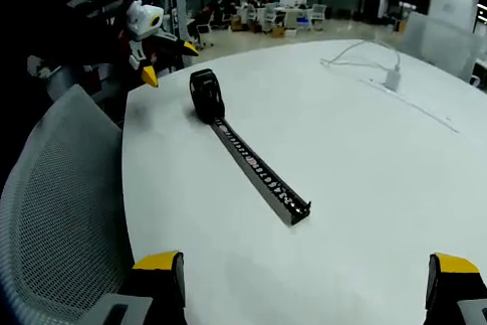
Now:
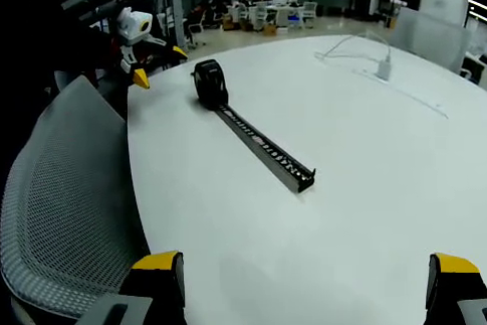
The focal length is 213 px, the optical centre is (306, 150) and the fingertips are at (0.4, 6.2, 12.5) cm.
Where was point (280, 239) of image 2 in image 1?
[274, 261]
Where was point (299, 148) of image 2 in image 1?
[296, 172]
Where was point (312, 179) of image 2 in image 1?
[307, 212]
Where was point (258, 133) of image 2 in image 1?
[253, 153]
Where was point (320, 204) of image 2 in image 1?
[316, 234]
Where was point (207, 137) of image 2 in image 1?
[200, 152]
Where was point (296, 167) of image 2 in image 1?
[291, 197]
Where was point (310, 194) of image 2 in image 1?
[305, 227]
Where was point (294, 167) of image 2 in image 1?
[289, 196]
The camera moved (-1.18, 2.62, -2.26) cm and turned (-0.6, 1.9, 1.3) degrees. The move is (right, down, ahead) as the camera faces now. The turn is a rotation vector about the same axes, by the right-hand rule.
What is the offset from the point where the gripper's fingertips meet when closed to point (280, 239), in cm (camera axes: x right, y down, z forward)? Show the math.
Match in image 1: (274, 261)
Lens distortion: too large to triangulate
Estimated depth ≈ 19.1 cm
Right of the camera ≈ -2.5 cm
Down from the camera ≈ 8.6 cm
Offset = (right, down, depth) - fingertips = (-2.5, 8.6, 19.1) - (0.4, 6.2, 12.5) = (-2.9, 2.4, 6.6) cm
If I closed now, would that point be between the fingertips? no
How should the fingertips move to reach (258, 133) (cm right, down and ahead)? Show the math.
Match in image 1: (253, 153)
Lens distortion: small
Corrected for the turn = (253, 153) rotated by (0.6, -1.9, -1.3) degrees = (245, 152)
Disparity in y = 152 - 133 = 19 px
Pixels from centre = 152 - 150 = 2 px
Depth = (focal length * move down - pixels from centre * move ahead) / disparity = (213 * 2.62 - 2 * (-2.26)) / 19 = (558.06 - (-4.52)) / 19 = 562.58 / 19 = 29.6 cm
Right of the camera = (x - centre x) * depth / focal length = (258 - 306) * 29.6 / 213 = -6.7 cm
Down from the camera = (y - centre y) * depth / focal length = (133 - 150) * 29.6 / 213 = -2.4 cm
Offset = (right, down, depth) - fingertips = (-6.7, -2.4, 29.6) - (0.4, 6.2, 12.5) = (-7.1, -8.6, 17.1) cm
If I closed now, would that point be between the fingertips? no
